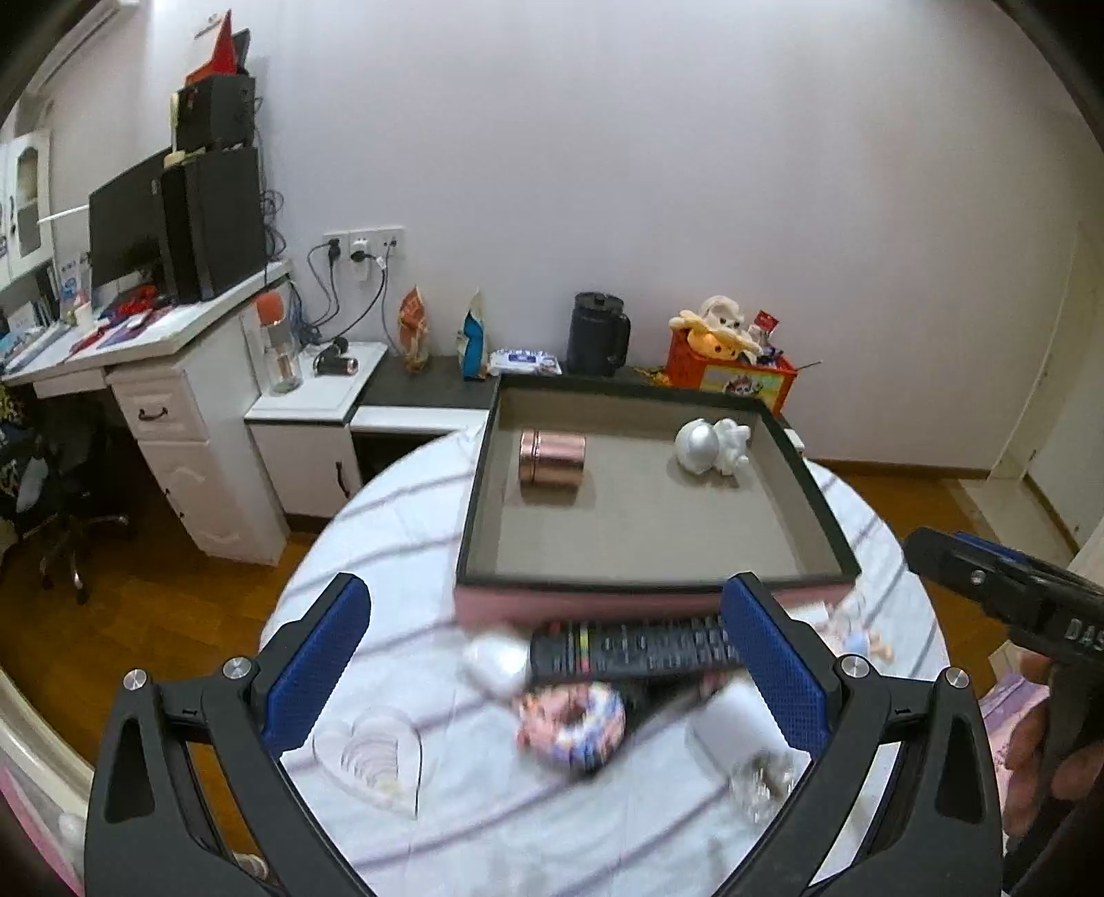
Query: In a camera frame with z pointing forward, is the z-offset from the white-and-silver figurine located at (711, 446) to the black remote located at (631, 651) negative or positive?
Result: negative
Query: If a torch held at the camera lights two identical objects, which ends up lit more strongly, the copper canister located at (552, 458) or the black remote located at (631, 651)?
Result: the black remote
